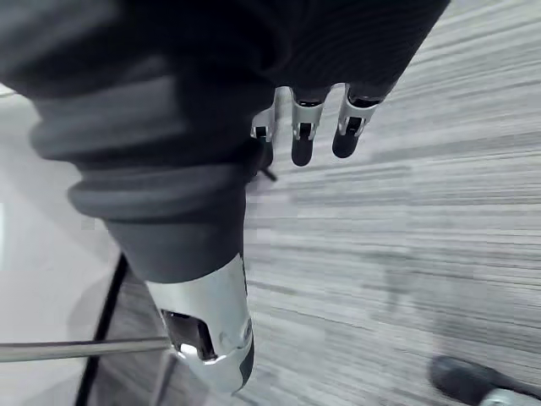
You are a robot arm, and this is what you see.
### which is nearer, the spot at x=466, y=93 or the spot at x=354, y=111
spot at x=354, y=111

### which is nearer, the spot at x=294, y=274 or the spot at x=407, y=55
spot at x=407, y=55

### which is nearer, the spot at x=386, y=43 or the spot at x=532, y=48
spot at x=386, y=43

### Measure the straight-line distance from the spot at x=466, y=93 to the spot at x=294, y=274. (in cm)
56.1

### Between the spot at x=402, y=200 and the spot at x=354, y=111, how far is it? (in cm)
50.2

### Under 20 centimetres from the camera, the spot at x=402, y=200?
no

